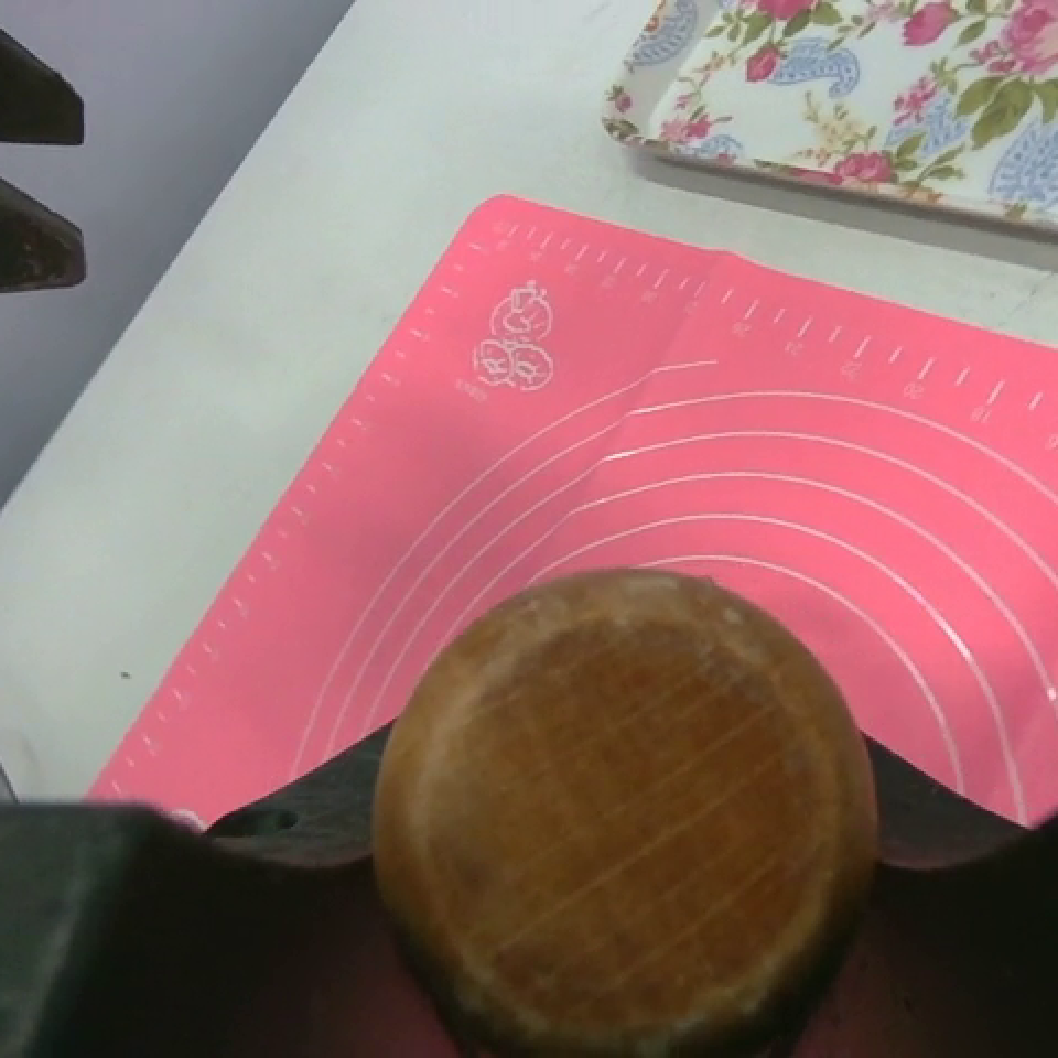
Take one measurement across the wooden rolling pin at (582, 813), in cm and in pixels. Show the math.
Actual span ≈ 3.7 cm
Edge pixels: (373, 813), (876, 813)
Apparent span = 876 − 373 = 503 px
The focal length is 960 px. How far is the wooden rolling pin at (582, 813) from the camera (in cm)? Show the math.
Distance = focal length × actual span ÷ apparent span = 960 × 3.7 ÷ 503 = 7.1 cm
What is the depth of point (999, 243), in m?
0.243
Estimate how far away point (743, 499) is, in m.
0.252
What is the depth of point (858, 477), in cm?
23.7
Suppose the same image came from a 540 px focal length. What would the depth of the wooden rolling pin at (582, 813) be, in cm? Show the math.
Distance = focal length × actual span ÷ apparent span = 540 × 3.7 ÷ 503 = 4.0 cm
